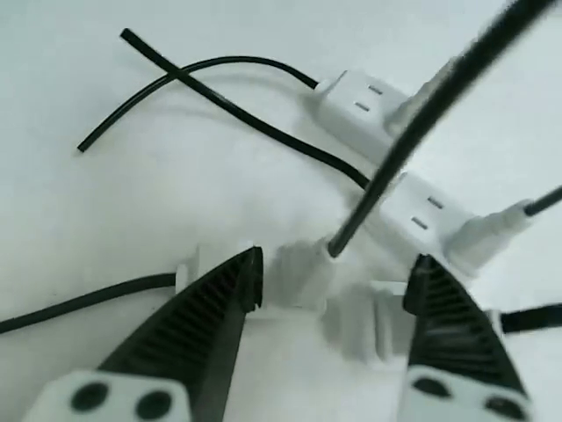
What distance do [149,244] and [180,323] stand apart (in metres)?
0.08

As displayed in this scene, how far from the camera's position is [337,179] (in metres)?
0.19

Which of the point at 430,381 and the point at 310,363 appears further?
the point at 310,363

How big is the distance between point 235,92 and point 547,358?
0.610 ft

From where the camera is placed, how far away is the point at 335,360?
15.7 cm

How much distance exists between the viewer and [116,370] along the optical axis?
80mm

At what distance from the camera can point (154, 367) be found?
0.08m

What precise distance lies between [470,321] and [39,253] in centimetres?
16.2

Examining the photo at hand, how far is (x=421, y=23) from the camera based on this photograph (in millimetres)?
236

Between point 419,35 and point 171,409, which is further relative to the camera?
point 419,35

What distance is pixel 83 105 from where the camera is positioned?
19.4 cm

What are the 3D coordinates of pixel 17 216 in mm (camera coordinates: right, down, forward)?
(-116, 2, 169)

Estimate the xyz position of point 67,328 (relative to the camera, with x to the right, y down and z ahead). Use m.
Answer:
(-0.086, 0.045, 0.154)

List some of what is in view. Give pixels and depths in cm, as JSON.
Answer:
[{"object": "sockets", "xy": [364, 105], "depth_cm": 18.5}, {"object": "white plug", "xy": [299, 277], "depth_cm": 16.3}]

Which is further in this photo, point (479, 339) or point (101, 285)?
point (101, 285)

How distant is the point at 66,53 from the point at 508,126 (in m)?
0.23

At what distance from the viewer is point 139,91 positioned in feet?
0.63

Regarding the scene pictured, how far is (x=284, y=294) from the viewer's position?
16.3 cm
